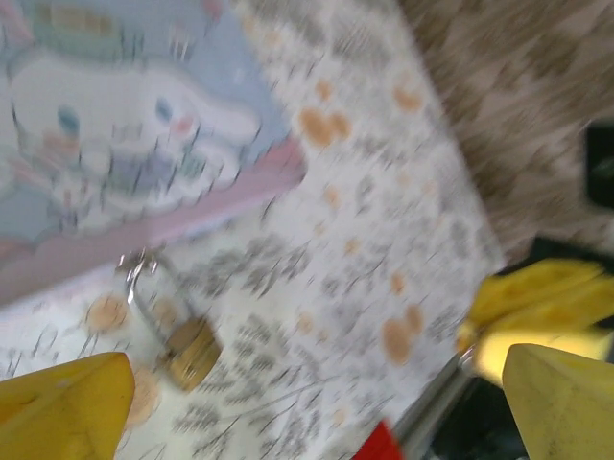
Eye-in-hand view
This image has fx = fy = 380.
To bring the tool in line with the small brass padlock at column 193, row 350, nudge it left.
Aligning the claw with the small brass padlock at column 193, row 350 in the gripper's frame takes 5.8 cm to the left and 5.6 cm down.
